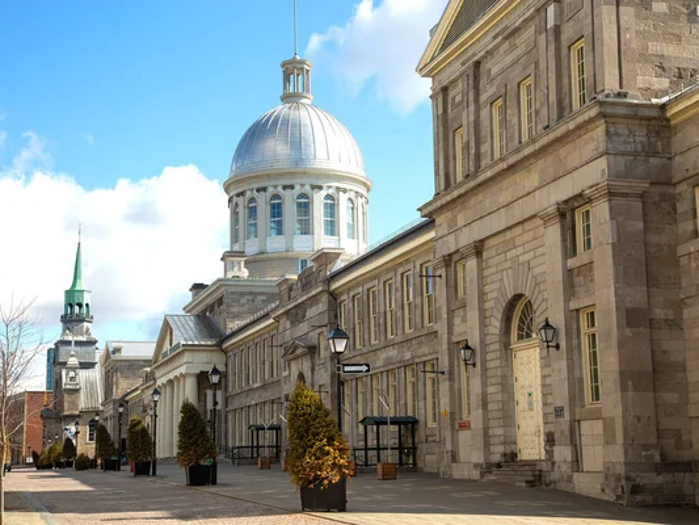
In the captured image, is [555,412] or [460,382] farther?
[460,382]

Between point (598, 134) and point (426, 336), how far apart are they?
1714cm

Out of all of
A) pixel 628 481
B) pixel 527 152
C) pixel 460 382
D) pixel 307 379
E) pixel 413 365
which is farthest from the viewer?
pixel 307 379

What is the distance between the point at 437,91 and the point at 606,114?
10.7 metres

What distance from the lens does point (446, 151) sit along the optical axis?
3428cm

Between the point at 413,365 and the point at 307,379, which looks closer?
the point at 413,365

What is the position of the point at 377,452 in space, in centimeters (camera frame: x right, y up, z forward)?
(105, -722, 4337)

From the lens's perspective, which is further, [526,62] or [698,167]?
[526,62]

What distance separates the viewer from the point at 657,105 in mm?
24965

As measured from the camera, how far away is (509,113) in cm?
3044

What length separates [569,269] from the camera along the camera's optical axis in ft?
86.9

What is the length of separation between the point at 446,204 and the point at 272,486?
32.5 feet

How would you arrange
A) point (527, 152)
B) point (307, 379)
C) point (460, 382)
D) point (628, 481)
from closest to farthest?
point (628, 481) → point (527, 152) → point (460, 382) → point (307, 379)

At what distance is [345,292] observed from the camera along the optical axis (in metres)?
50.4

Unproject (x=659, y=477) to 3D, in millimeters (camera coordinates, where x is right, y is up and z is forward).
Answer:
(6432, -4456, 23668)

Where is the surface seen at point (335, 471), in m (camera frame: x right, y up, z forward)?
(-0.29, -4.20, 22.88)

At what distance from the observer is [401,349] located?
43.4m

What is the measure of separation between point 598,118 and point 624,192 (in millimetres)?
1717

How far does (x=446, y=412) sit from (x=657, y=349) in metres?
10.3

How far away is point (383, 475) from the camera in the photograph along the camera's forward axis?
34687mm

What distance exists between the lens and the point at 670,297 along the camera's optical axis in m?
24.7

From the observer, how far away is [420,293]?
42186mm

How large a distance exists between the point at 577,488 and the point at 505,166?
8492 millimetres
